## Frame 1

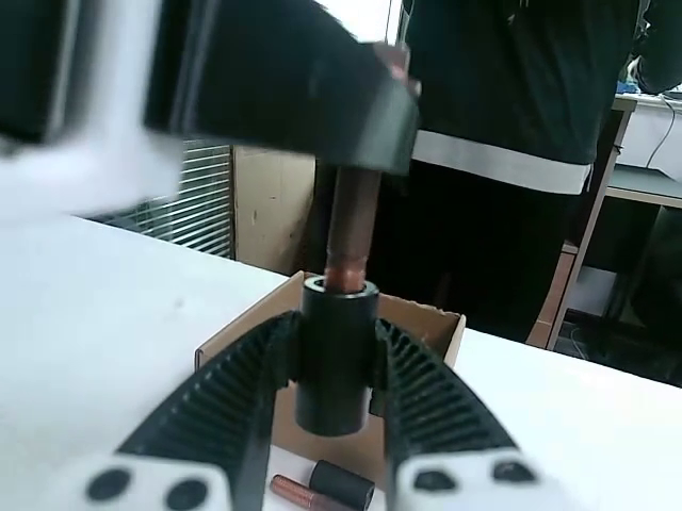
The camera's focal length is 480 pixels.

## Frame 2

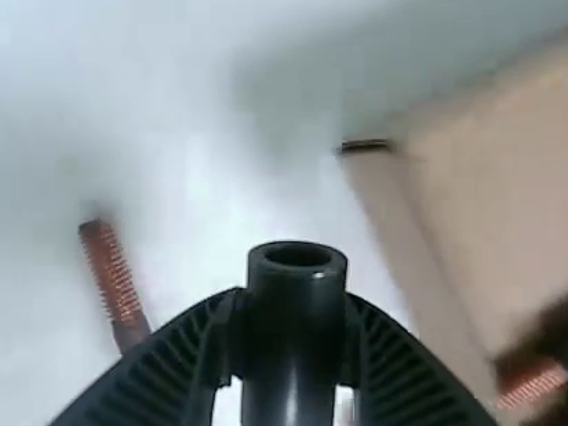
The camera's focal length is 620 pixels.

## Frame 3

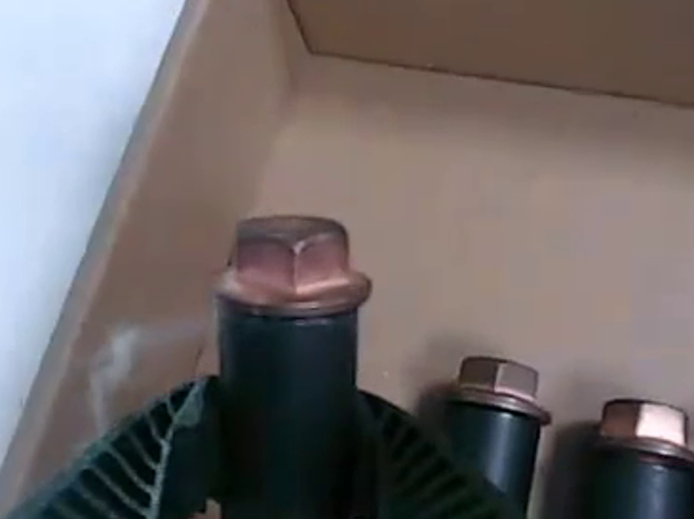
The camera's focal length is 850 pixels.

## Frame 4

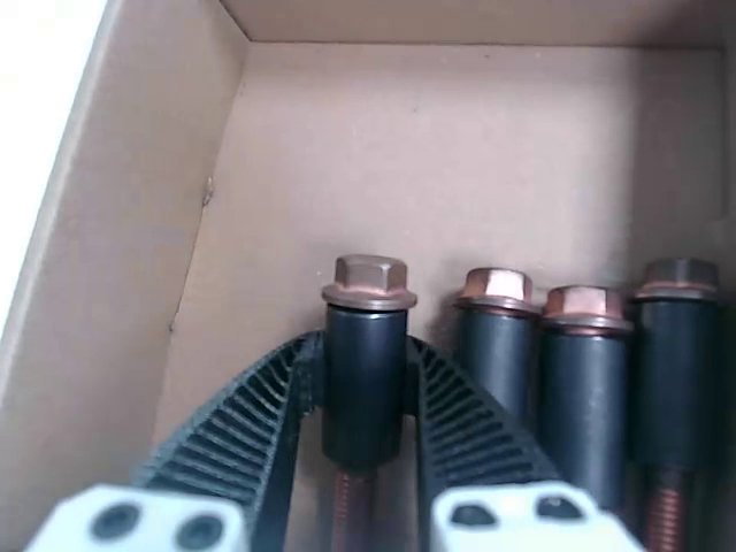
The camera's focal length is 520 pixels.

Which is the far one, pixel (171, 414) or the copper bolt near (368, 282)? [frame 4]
pixel (171, 414)
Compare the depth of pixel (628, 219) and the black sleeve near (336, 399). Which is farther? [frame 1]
pixel (628, 219)
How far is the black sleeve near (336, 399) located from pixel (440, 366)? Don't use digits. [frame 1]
four centimetres
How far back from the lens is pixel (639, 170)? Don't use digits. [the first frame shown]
one hundred seventy-three centimetres
